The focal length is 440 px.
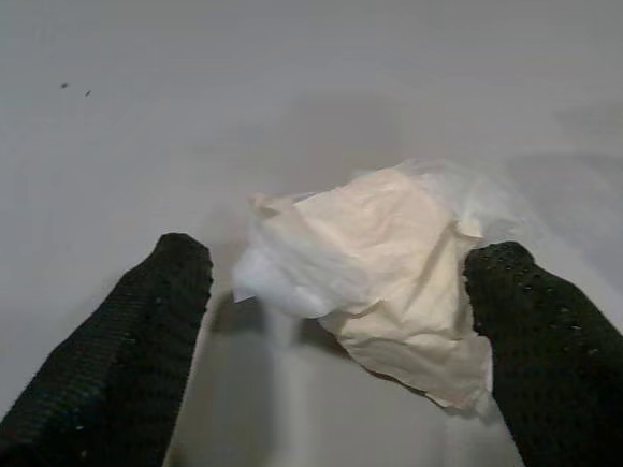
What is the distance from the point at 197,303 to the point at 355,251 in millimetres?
34

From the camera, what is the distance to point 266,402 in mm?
98

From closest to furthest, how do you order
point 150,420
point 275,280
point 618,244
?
point 150,420 < point 275,280 < point 618,244

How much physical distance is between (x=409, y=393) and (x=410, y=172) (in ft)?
0.174

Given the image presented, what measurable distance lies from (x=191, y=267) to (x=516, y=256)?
6.4cm

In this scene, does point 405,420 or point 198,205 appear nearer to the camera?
point 405,420

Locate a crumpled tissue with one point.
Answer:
(382, 271)

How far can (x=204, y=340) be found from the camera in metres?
0.106

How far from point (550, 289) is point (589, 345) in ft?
0.037

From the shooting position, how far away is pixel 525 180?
5.33 inches

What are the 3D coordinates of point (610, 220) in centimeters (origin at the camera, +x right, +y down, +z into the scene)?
(8.9, -0.4, 12.7)

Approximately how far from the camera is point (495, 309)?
8.4cm

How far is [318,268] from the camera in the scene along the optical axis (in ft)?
0.292

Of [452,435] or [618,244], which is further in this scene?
[618,244]

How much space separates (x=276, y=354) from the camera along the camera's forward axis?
0.346 ft

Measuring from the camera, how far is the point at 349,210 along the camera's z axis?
97mm

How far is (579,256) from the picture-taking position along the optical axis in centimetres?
11.8

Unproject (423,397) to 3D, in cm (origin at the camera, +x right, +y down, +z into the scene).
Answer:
(2.6, 3.8, 10.0)
